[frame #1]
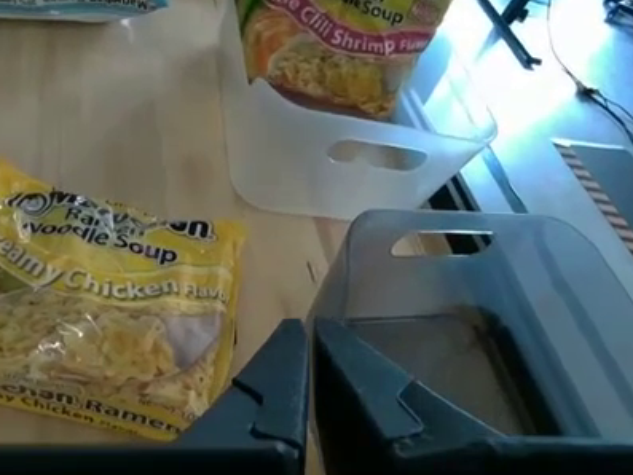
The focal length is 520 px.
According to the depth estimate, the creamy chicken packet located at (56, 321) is 18.3cm from the camera.
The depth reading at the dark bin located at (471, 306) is 31.3cm.
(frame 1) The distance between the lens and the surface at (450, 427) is 6.3cm.
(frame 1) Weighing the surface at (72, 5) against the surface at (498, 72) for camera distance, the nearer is the surface at (72, 5).
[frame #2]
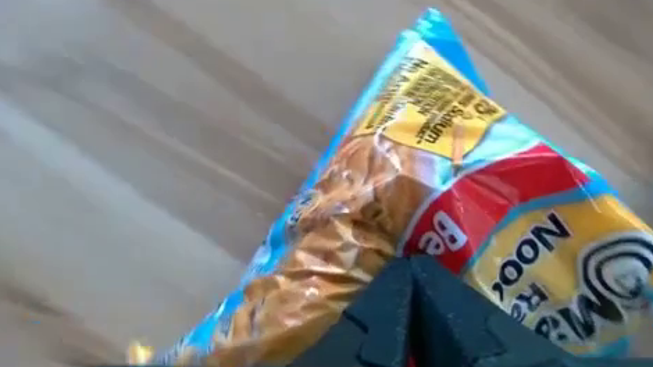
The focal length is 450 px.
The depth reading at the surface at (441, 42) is 12.7cm.
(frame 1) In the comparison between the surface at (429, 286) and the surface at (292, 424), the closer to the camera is the surface at (292, 424).
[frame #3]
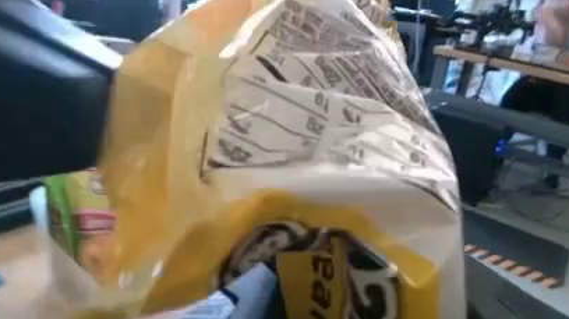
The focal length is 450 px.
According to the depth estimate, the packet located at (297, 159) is 6.6cm from the camera.
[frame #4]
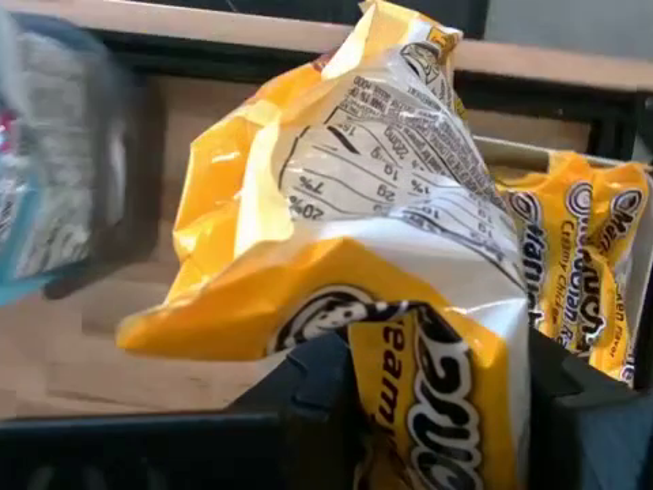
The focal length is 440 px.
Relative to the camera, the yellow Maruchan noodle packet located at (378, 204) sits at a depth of 6.4cm.
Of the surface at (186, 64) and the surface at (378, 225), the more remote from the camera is the surface at (186, 64).
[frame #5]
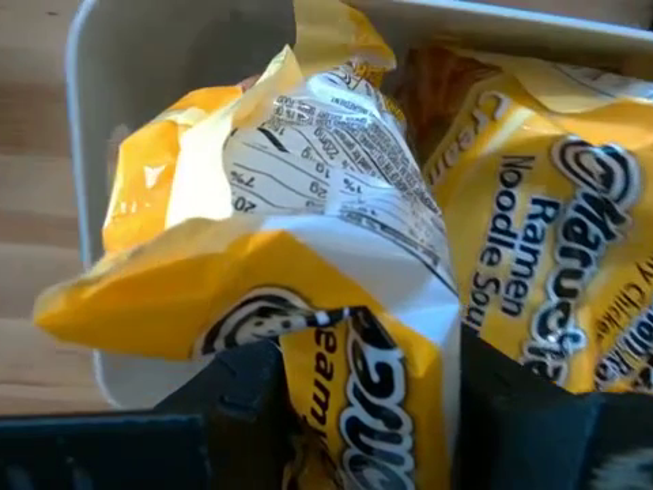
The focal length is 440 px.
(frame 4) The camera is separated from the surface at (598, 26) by 26.9cm.
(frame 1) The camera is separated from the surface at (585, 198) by 229.0cm.
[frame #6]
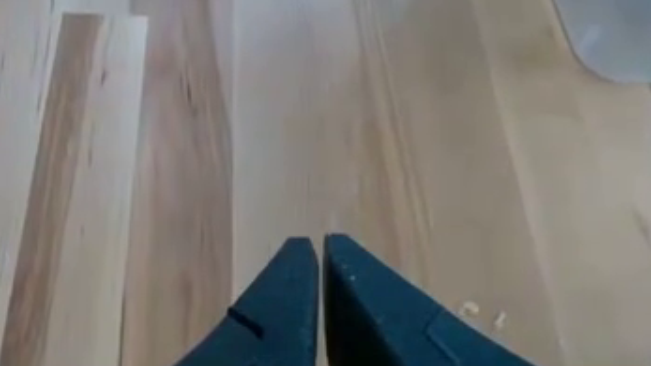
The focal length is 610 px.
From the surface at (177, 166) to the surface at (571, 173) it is 18.8cm.
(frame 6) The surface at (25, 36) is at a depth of 28.9cm.
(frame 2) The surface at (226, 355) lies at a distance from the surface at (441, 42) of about 9.8cm.
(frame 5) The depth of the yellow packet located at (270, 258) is 5.9cm.
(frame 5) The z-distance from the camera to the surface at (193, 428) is 3.4cm.
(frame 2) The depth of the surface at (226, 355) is 9.5cm.
